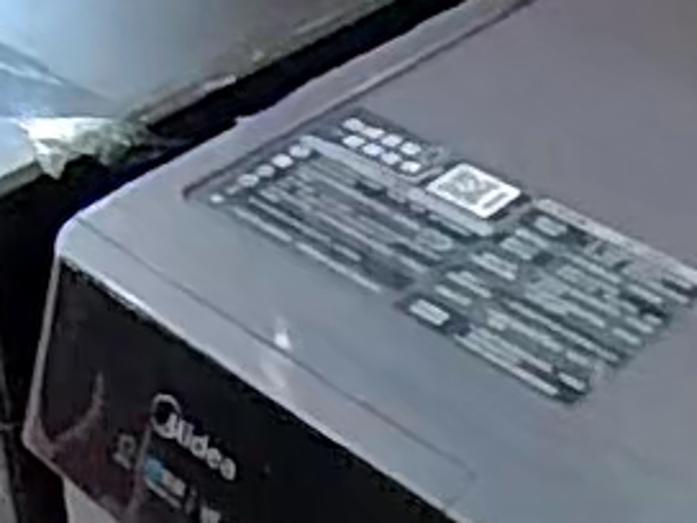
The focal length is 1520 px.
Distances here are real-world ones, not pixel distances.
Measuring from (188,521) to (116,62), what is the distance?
0.783ft

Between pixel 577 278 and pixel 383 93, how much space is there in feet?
0.483

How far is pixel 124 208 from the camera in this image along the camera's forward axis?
1.956ft

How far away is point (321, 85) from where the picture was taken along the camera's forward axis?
675mm

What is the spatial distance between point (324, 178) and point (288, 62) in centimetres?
9.5

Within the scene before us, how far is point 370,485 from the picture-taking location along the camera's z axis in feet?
1.597

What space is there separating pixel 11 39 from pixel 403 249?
0.240 m

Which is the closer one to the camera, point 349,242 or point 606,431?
point 606,431

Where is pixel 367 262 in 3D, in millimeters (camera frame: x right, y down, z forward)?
(7, 0, 576)

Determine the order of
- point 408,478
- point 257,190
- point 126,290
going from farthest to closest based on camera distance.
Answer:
point 257,190, point 126,290, point 408,478

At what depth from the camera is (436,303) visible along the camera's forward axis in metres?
0.553

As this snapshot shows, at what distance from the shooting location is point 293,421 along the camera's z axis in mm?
506

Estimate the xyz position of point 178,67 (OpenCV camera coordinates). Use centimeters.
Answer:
(-7.7, -8.8, 68.8)

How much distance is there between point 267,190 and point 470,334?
0.388 feet

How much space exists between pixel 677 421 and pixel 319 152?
0.205 m

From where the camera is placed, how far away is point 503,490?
47.1cm

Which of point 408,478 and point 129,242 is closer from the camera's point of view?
point 408,478

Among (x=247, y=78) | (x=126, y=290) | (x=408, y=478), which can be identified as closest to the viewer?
(x=408, y=478)

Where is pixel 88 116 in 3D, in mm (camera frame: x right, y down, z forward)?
(-110, -61, 642)

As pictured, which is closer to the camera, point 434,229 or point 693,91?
point 434,229

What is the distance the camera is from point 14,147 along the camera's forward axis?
62.5 cm

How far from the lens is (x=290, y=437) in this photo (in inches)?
20.06

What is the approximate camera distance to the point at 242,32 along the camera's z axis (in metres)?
0.716
